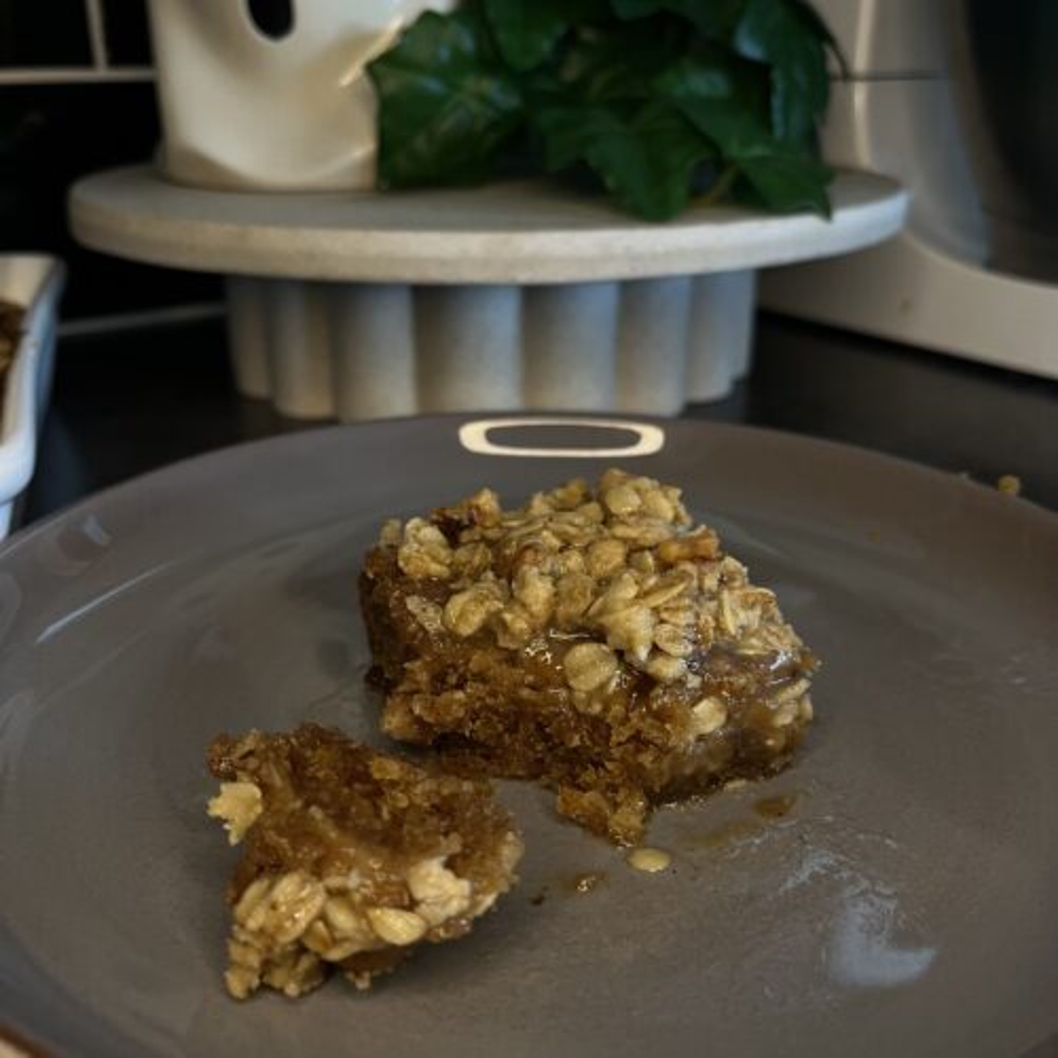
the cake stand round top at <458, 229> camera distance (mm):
665
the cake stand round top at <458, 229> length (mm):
288
